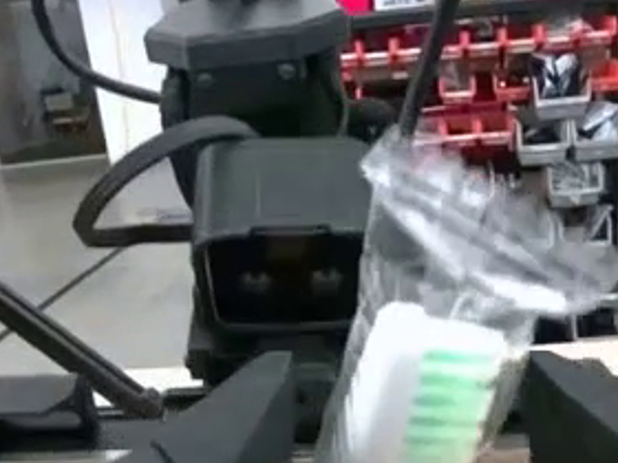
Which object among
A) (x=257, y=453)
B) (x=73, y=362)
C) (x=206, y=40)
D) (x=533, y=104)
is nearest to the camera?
(x=257, y=453)

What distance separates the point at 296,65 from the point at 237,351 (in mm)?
90

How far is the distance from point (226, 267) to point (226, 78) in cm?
6.9

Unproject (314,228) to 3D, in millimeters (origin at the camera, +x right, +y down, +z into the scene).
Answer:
(1, -1, 177)

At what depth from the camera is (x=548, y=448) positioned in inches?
3.67

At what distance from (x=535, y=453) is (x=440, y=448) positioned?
15 millimetres

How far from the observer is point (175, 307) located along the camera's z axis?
3382 millimetres

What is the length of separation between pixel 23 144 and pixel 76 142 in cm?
36.9

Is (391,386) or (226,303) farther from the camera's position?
(226,303)

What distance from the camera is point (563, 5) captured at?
1.995 metres

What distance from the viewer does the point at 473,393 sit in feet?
0.299

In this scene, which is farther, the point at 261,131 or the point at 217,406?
the point at 261,131

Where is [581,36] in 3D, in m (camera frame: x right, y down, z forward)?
(0.771, -0.551, 1.999)

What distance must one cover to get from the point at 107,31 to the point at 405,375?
5604 mm

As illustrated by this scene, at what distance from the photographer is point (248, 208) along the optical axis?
180mm

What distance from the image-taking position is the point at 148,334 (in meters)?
3.105

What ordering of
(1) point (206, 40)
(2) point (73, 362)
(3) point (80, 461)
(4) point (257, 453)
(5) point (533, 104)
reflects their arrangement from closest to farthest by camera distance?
(4) point (257, 453) < (3) point (80, 461) < (1) point (206, 40) < (2) point (73, 362) < (5) point (533, 104)

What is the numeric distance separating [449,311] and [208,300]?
116mm

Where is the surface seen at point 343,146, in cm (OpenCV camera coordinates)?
(0.9, -2.2, 19.1)

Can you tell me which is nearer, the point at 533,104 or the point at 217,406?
the point at 217,406

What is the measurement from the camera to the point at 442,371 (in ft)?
0.296

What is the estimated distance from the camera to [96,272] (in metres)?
4.059

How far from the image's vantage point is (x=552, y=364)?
0.096m
